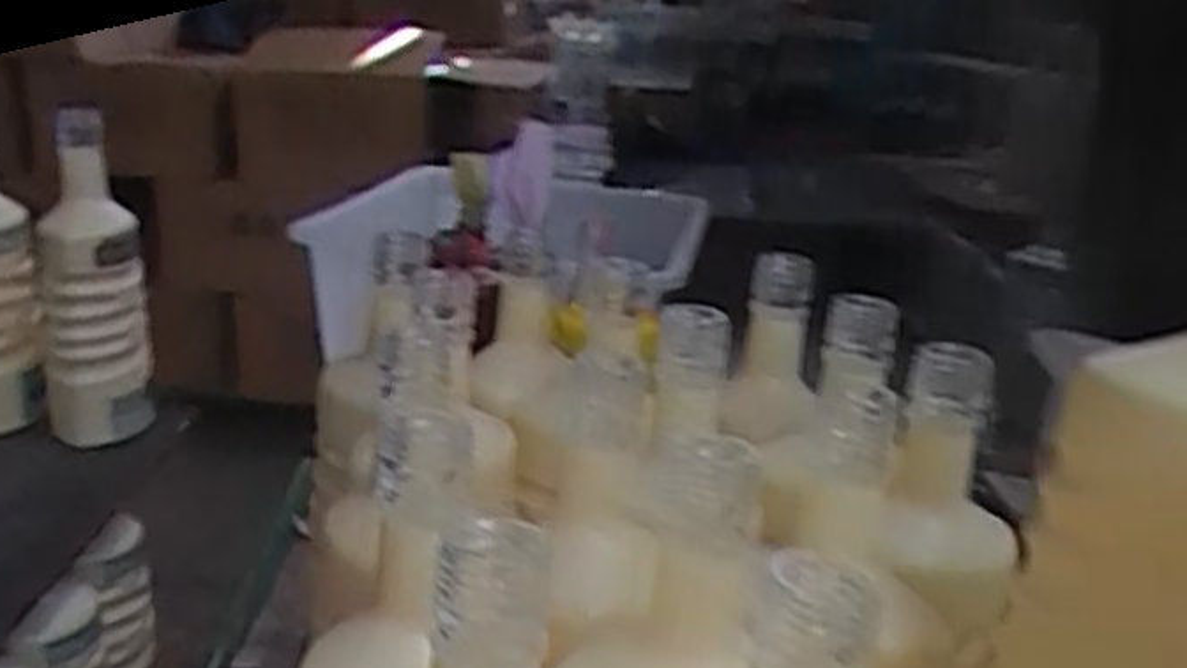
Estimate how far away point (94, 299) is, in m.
0.88
